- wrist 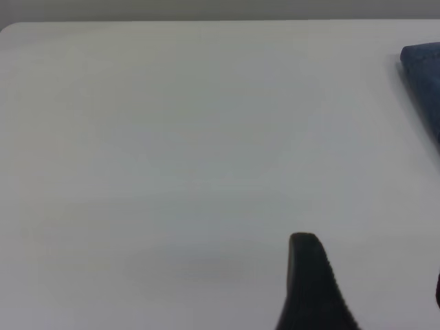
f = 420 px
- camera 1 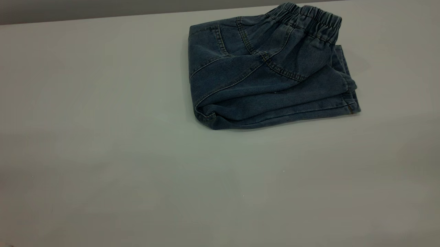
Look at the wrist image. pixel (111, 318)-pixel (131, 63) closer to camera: Pixel (111, 318).
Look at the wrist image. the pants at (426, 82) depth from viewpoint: 607 millimeters.
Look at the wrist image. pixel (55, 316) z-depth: 420 millimeters.
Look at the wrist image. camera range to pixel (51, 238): 470 millimeters.
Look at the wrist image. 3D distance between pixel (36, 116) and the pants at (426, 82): 546 millimeters.
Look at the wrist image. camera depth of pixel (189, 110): 586 millimeters.
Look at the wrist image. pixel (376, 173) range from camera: 526 millimeters.
